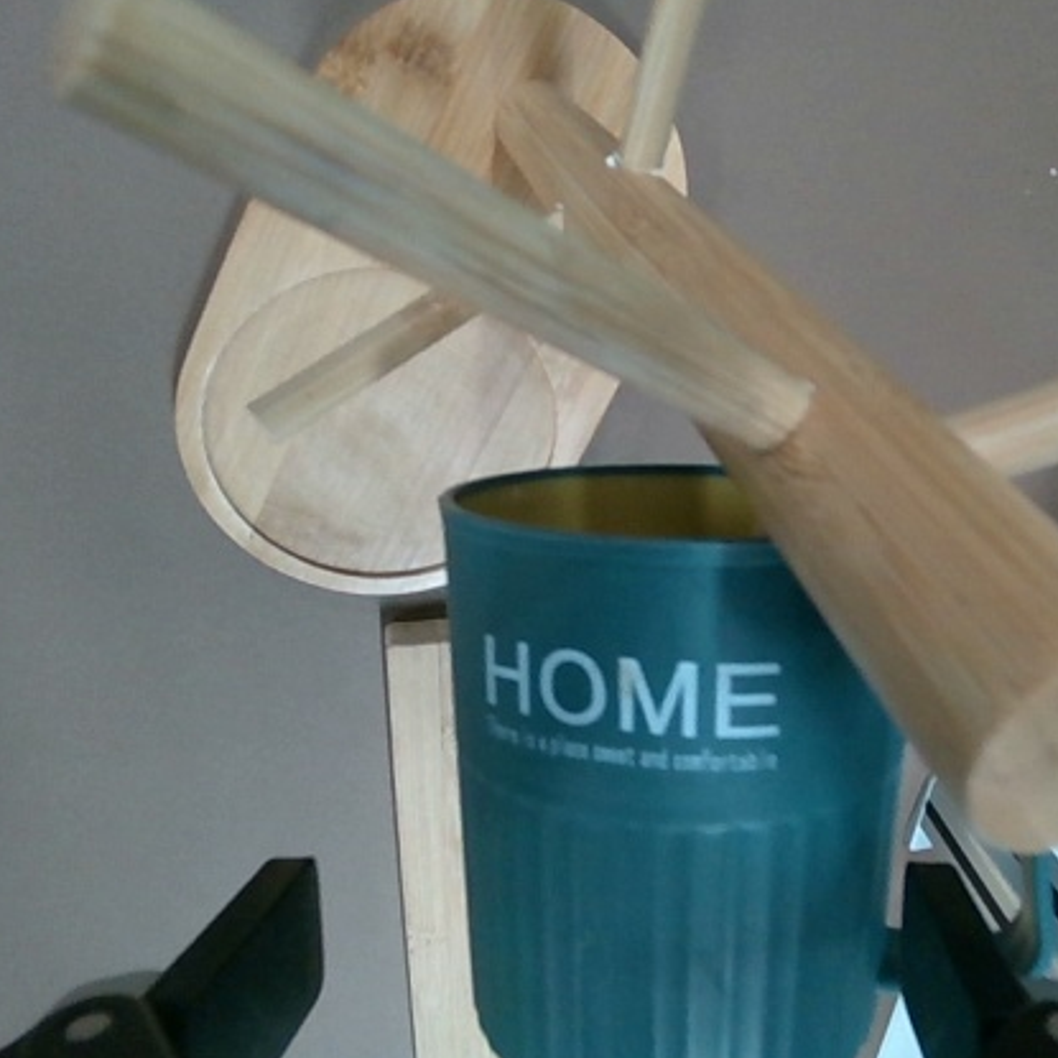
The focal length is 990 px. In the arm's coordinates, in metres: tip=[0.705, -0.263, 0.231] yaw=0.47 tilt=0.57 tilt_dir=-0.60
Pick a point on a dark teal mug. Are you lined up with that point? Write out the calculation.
Dark teal mug: pixel (671, 789)
Spot straight below the gripper: (611, 920)
Gap right in the picture: about 0.009 m
Gap up in the picture: about 0.039 m
Picture right, in the arm's axes = (cos(yaw), sin(yaw)) = (cos(0.47), sin(0.47)) = (0.892, 0.453)
Picture up, in the arm's axes = (-sin(yaw), cos(yaw)) = (-0.453, 0.892)
Move = gap right * picture right + gap up * picture up = 0.009 * (0.892, 0.453) + 0.039 * (-0.453, 0.892) = (-0.010, 0.039) m
Target = tip + move = (0.705, -0.263) + (-0.010, 0.039) = (0.695, -0.224) m
Distance to move = sqrt((-0.010)^2 + 0.039^2) = 0.040 m
Lined up (within 0.02 m)? 0.040 >= 0.02, so no
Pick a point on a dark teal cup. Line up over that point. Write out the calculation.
Dark teal cup: pixel (671, 906)
Spot straight below the gripper: (611, 920)
Gap right in the picture: about 0.006 m
Gap up in the picture: about 0.021 m
Picture right, in the arm's axes = (cos(yaw), sin(yaw)) = (cos(0.47), sin(0.47)) = (0.892, 0.453)
Picture up, in the arm's axes = (-sin(yaw), cos(yaw)) = (-0.453, 0.892)
Move = gap right * picture right + gap up * picture up = 0.006 * (0.892, 0.453) + 0.021 * (-0.453, 0.892) = (-0.004, 0.021) m
Target = tip + move = (0.705, -0.263) + (-0.004, 0.021) = (0.701, -0.242) m
Distance to move = sqrt((-0.004)^2 + 0.021^2) = 0.021 m
Lined up already (within 0.02 m)? 0.021 >= 0.02, so no
